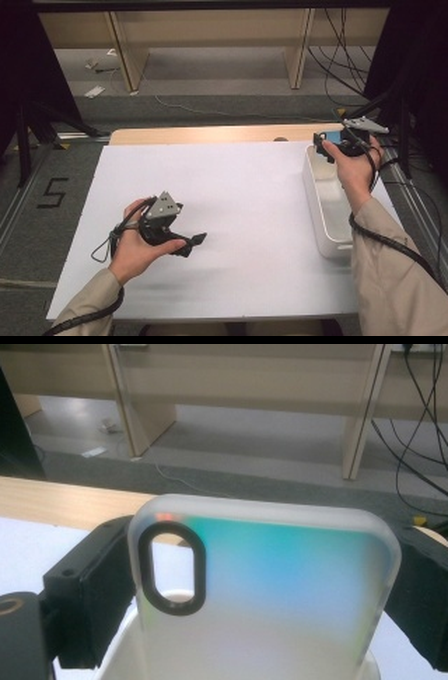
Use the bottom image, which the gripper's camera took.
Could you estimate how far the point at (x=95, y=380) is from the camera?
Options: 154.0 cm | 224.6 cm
154.0 cm
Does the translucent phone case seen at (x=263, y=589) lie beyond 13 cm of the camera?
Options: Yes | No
No
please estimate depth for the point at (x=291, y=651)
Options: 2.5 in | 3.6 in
3.6 in
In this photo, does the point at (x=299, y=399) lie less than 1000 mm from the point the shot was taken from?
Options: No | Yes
No
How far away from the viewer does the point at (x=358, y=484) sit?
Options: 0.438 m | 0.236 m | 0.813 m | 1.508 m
1.508 m
